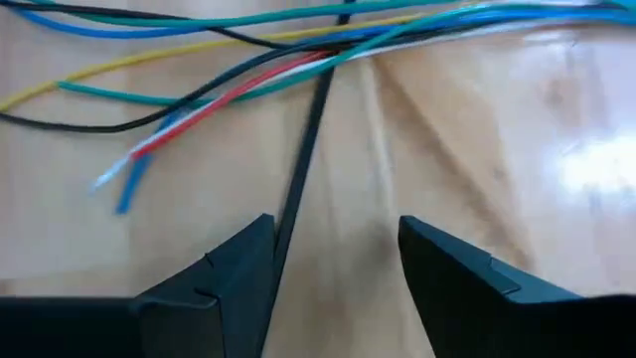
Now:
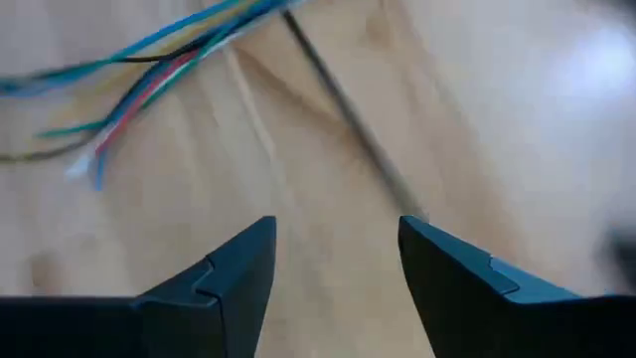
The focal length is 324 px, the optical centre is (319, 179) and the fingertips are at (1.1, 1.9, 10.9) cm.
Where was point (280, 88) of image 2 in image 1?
[417, 122]
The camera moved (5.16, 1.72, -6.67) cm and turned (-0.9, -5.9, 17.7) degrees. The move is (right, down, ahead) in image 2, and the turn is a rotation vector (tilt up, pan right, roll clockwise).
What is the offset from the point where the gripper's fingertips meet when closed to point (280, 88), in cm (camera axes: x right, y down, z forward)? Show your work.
In image 1: (417, 122)
Lens distortion: small
Corrected for the turn = (417, 122) rotated by (0.9, 5.9, -17.7) degrees = (431, 81)
Shift in x = 431 - 280 = 151 px
Pixels from centre = 431 - 319 = 112 px
Depth = (focal length * move right - pixels from centre * move ahead) / shift = (324 * 5.16 - 112 * (-6.67)) / 151 = (1671.84 - (-747.04)) / 151 = 2418.88 / 151 = 16.0 cm
Right of the camera = (x - centre x) * depth / focal length = (280 - 319) * 16.0 / 324 = -1.9 cm
Down from the camera = (y - centre y) * depth / focal length = (88 - 179) * 16.0 / 324 = -4.5 cm
From the fingertips = (right, down, depth) - fingertips = (-1.9, -4.5, 16.0) - (1.1, 1.9, 10.9) = (-3.0, -6.4, 5.1) cm
If I closed now, would that point be between the fingertips? no
